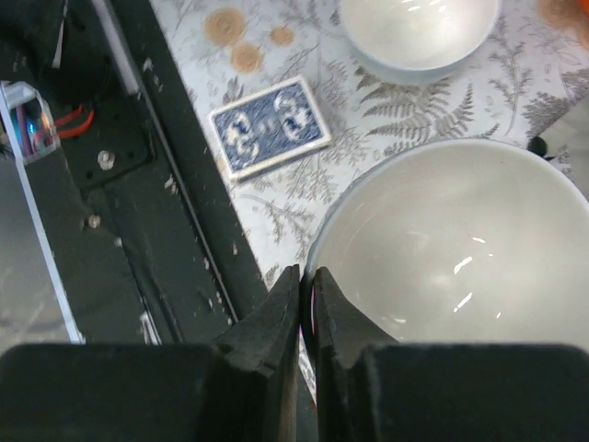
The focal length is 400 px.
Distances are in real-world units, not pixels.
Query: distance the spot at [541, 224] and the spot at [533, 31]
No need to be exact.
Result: 28 cm.
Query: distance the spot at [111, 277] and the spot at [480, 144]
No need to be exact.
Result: 30 cm.
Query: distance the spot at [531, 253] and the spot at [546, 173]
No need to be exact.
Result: 4 cm.
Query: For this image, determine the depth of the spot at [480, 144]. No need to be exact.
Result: 14 cm.
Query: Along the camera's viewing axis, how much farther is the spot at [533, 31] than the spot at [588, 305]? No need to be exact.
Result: 19 cm.
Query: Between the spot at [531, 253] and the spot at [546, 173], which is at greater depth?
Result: The spot at [531, 253].
